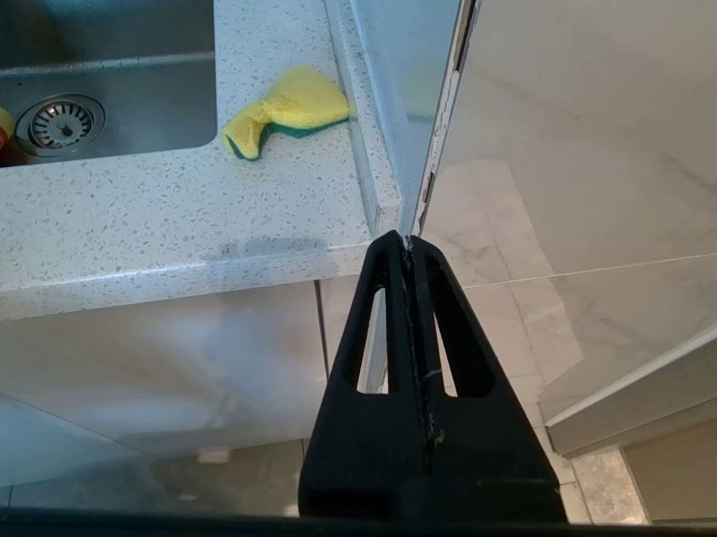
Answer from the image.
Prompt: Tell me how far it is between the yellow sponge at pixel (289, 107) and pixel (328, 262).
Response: 5 inches

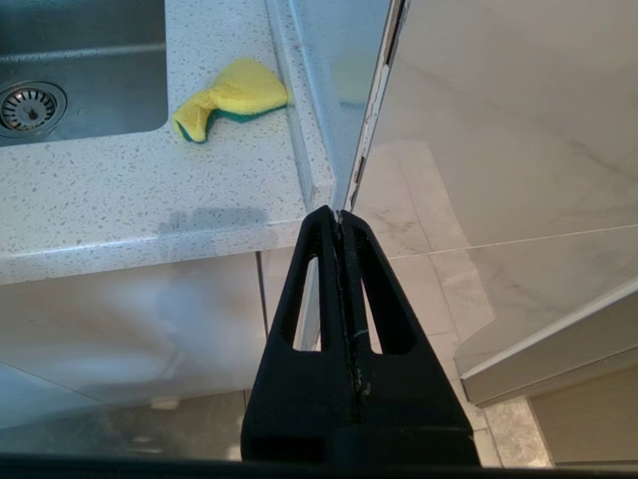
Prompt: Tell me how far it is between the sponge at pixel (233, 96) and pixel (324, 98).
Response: 4 inches

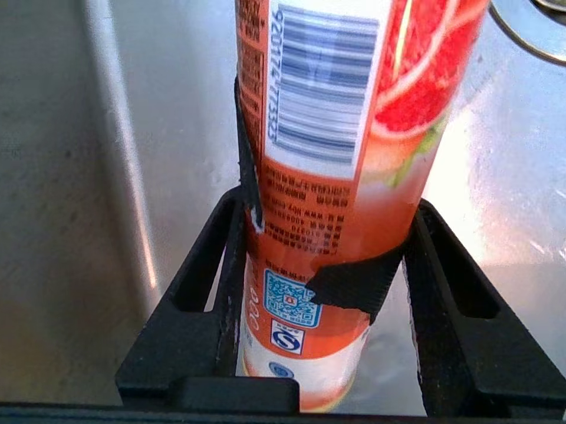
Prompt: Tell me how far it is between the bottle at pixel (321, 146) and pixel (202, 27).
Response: 6 inches

